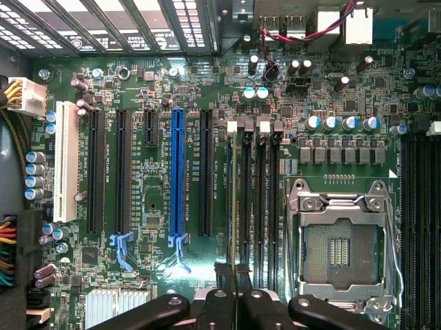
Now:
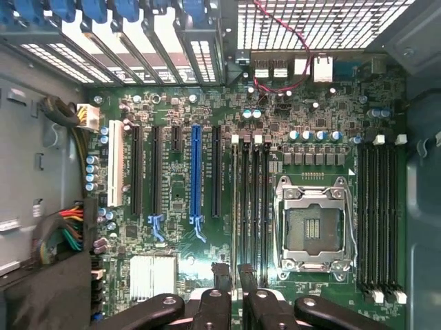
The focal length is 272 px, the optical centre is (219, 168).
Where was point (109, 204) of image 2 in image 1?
[56, 219]
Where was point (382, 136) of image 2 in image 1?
[439, 123]
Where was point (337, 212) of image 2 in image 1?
[375, 229]
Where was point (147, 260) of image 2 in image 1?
[110, 295]
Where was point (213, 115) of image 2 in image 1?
[202, 95]
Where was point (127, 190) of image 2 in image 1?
[81, 198]
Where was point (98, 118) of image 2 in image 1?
[45, 100]
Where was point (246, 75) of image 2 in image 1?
[248, 38]
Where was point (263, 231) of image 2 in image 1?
[271, 255]
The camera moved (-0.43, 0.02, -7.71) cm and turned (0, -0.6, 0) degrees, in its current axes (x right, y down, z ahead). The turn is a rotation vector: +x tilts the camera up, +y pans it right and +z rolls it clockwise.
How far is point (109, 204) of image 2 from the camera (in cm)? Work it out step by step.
Match in image 1: (56, 219)
Lens distortion: small
Corrected for the turn = (56, 219) rotated by (0, 0.6, 0) degrees = (60, 219)
Parallax in x = 60 - 109 = -49 px
Pixels from centre = 60 - 219 = -159 px
Depth = (focal length × move right - pixels from centre × move ahead) / parallax = (272 × (-0.43) - (-159) × (-7.71)) / (-49) = (-116.96 - 1225.89) / (-49) = -1342.85 / (-49) = 27.4 cm
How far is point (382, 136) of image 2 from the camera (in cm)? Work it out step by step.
Match in image 1: (439, 123)
Lens distortion: small
Corrected for the turn = (439, 123) rotated by (0, 0.6, 0) degrees = (444, 123)
Parallax in x = 444 - 382 = 62 px
Pixels from centre = 444 - 219 = 225 px
Depth = (focal length × move right - pixels from centre × move ahead) / parallax = (272 × (-0.43) - 225 × (-7.71)) / 62 = (-116.96 - (-1734.75)) / 62 = 1617.79 / 62 = 26.1 cm
